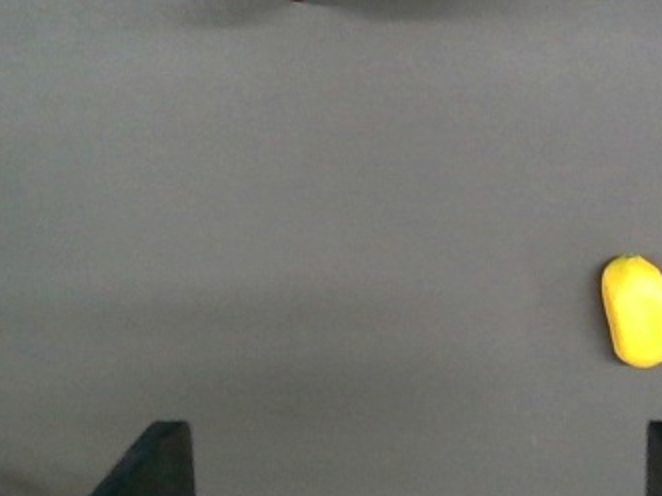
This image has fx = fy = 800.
The distance from the camera to point x=445, y=323 comes out to 61.3 cm.
The distance from the camera to point x=49, y=91 comes out to 62.0 cm.
The distance from the camera to point x=75, y=193 comes out to 63.4 cm.
The distance from the camera to point x=277, y=91 comes out to 59.0 cm.
The distance from the camera to point x=263, y=429 comes out to 66.0 cm.
